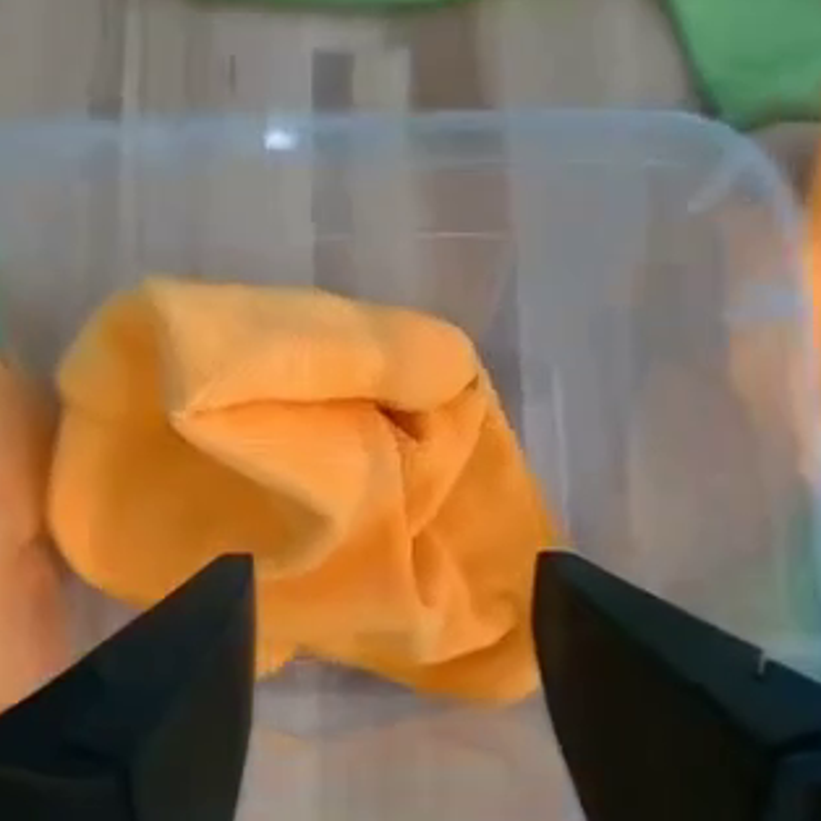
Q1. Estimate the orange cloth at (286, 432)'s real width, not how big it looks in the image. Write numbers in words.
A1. Nineteen centimetres.

